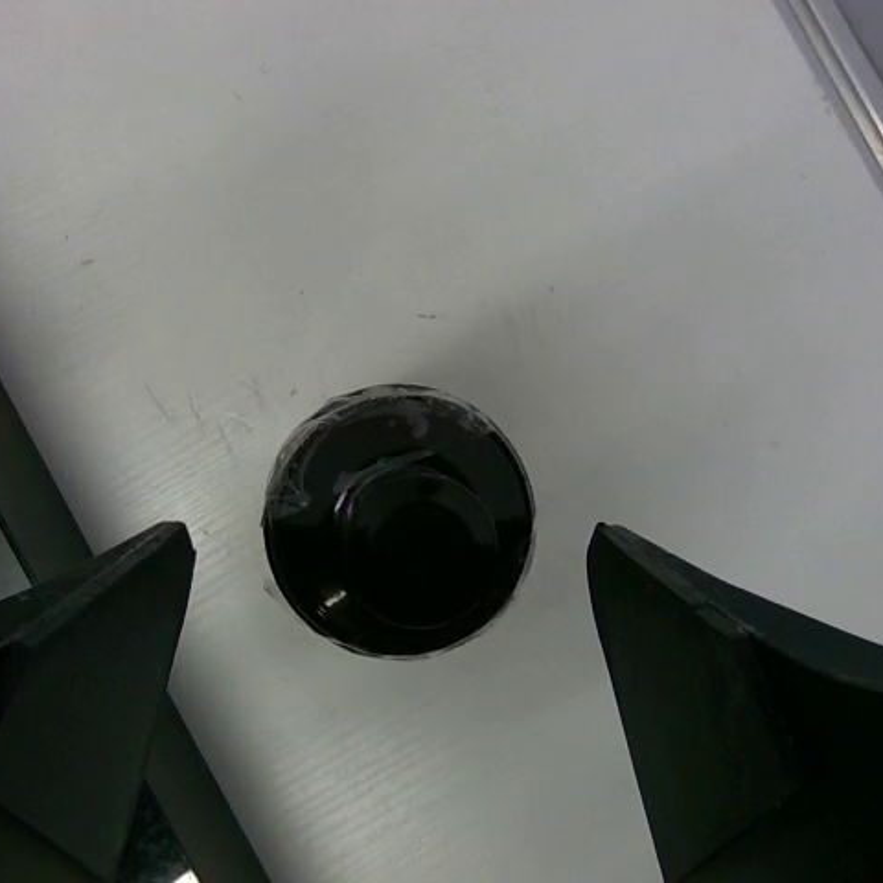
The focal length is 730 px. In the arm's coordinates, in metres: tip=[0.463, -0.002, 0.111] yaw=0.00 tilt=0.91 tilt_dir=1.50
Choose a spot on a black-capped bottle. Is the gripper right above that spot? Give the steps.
Black-capped bottle: at (398, 519)
Where the gripper would land: (385, 539)
Gap right in the image ≈ 0.000 m
Gap up in the image ≈ 0.006 m
Image right, in the arm's axes = (cos(yaw), sin(yaw)) = (cos(0.00), sin(0.00)) = (1.000, 0.000)
Image up, in the arm's axes = (-sin(yaw), cos(yaw)) = (0.000, 1.000)
Move = gap right × image right + gap up × image up = 0.000 × (1.000, 0.000) + 0.006 × (0.000, 1.000) = (0.000, 0.006) m
Goal = tip + move = (0.463, -0.002) + (0.000, 0.006) = (0.463, 0.004) m
Distance to move = √(0.000² + 0.006²) = 0.006 m
Lined up (within 0.02 m)? 0.006 < 0.02, so yes
